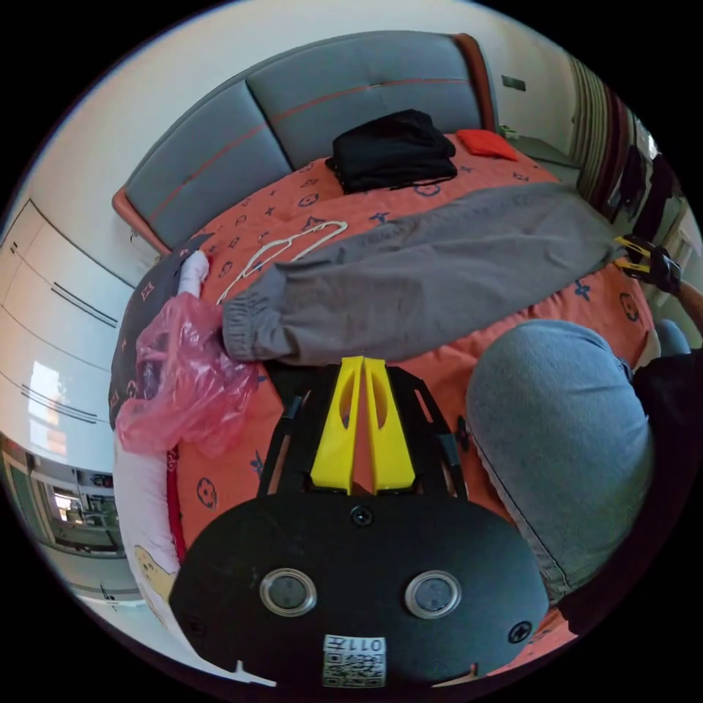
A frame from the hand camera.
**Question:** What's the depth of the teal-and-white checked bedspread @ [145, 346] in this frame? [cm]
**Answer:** I don't see a teal-and-white checked bedspread.

**Question:** Locate an orange patterned bedspread and estimate the distance from the camera (cm).
**Answer:** [234, 469], 36.6cm

**Question:** Pixel [465, 359] from the elastic cuff @ [245, 322], distance? [cm]
**Answer:** 39.8cm

**Question:** Is the brown-grey long pants @ [432, 271] nearer to the point the photo was taken from than pixel [243, 526]? Return a boolean.
**Answer:** false

**Question:** Point to the pink plastic bag.
**Answer:** [183, 373]

